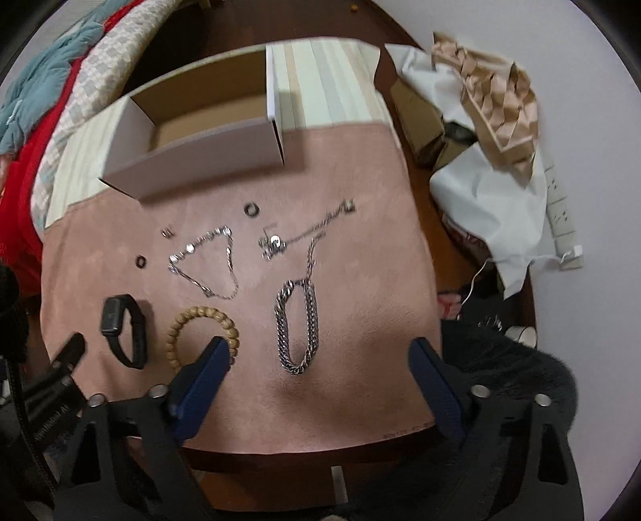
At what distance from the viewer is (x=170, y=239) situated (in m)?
0.217

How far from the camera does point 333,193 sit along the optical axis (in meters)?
0.221

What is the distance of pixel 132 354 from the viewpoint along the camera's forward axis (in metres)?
0.203

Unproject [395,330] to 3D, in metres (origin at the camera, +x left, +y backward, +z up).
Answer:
(-0.067, -0.207, -0.051)

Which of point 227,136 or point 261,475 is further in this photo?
point 261,475

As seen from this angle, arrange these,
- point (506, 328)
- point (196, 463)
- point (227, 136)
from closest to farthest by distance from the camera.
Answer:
1. point (227, 136)
2. point (196, 463)
3. point (506, 328)

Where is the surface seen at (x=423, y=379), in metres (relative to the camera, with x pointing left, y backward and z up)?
(-0.043, -0.089, -0.044)

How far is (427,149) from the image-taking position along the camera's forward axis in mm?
580

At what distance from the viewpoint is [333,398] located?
20.0 cm

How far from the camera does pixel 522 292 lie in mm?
604

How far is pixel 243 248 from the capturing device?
21.5 centimetres

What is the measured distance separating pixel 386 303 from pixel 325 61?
32.0 centimetres

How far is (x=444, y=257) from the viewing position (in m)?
0.655

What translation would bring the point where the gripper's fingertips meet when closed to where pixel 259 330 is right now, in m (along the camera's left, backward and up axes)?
(0.053, -0.078, -0.014)

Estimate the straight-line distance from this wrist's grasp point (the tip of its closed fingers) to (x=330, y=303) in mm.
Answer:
82

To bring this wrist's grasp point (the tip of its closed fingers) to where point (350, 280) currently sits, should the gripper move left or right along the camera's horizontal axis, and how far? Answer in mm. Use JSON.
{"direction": "right", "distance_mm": 26}

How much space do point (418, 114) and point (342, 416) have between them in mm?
727

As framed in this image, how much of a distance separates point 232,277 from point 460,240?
0.601 m

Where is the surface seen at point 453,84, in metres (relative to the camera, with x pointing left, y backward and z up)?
(-0.387, -0.476, 0.539)

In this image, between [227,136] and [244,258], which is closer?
[227,136]

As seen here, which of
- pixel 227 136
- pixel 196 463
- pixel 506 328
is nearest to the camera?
pixel 227 136

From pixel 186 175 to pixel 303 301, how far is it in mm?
169

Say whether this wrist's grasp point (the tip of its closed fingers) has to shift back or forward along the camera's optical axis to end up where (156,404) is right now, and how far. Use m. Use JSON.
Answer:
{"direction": "back", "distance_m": 0.069}

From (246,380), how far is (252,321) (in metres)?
0.055

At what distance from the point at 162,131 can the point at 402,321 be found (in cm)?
35.5

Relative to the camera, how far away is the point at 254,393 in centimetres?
20.0
